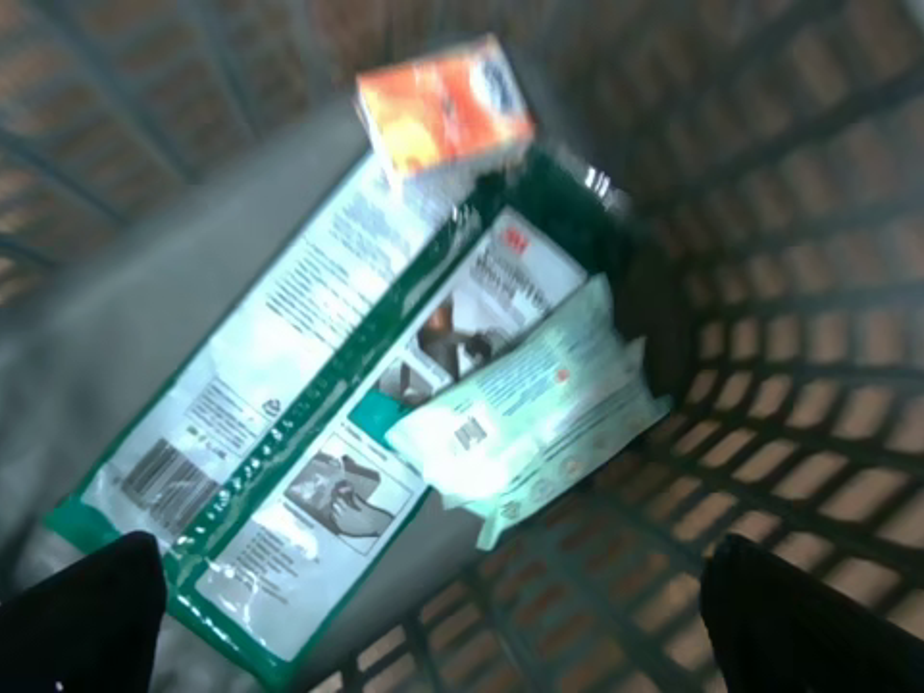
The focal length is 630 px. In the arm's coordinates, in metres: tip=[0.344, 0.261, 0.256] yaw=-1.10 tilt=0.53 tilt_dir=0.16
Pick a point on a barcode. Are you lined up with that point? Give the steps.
Barcode: pixel (168, 487)
Spot straight below the gripper: (348, 436)
Gap right in the image ≈ -0.082 m
Gap up in the image ≈ -0.024 m
Image right, in the arm's axes = (cos(yaw), sin(yaw)) = (cos(-1.10), sin(-1.10)) = (0.454, -0.891)
Image up, in the arm's axes = (-sin(yaw), cos(yaw)) = (0.891, 0.454)
Move = gap right × image right + gap up × image up = -0.082 × (0.454, -0.891) + (-0.024) × (0.891, 0.454) = (-0.059, 0.062) m
Target = tip + move = (0.344, 0.261) + (-0.059, 0.062) = (0.285, 0.323) m
Distance to move = √((-0.059)² + 0.062²) = 0.086 m
Lined up (within 0.02 m)? 0.086 ≥ 0.02, so no
